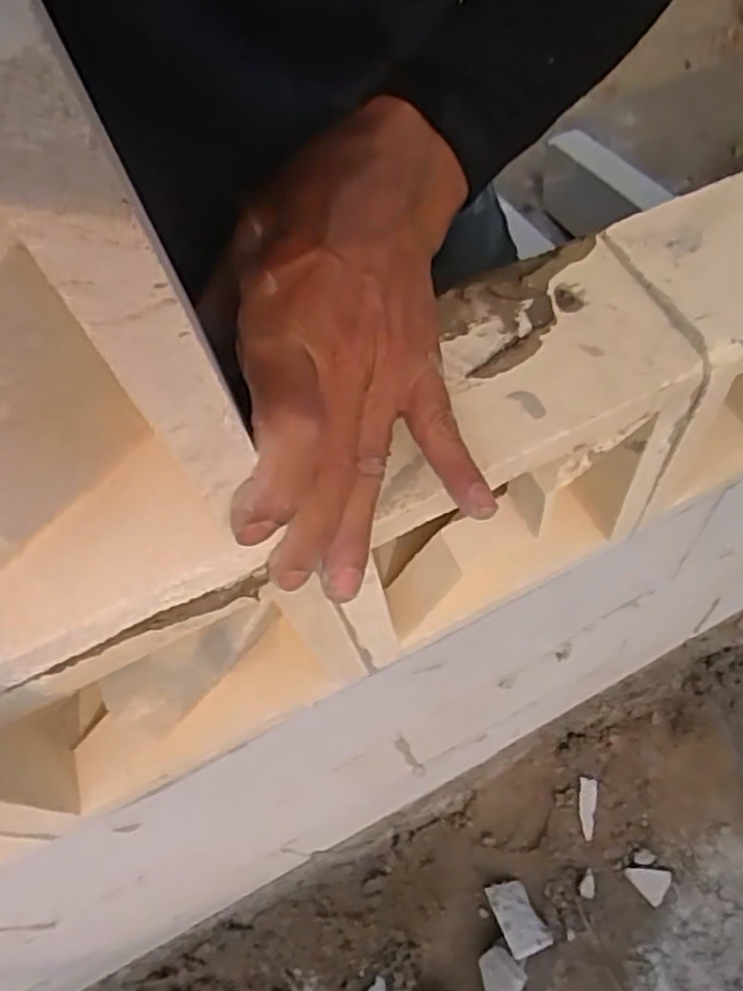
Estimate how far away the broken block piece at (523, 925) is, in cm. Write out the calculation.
Opposite edges: (499, 883), (535, 954)
True size ~ 10.1 cm
Size in the image = sqrt((535 - 499)**2 + (954 - 883)**2) = 80 px
Focal length ~ 730 px
Depth = focal length * true size / size in the image = 730 * 10.1 / 80 = 92.2 cm
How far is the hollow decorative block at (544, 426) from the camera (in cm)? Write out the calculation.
Opposite edges: (599, 237), (371, 665)
True size ~ 26.6 cm
Size in the image = sqrt((599 - 371)**2 + (665 - 237)**2) = 485 px
Depth = focal length * true size / size in the image = 730 * 26.6 / 485 = 40.0 cm
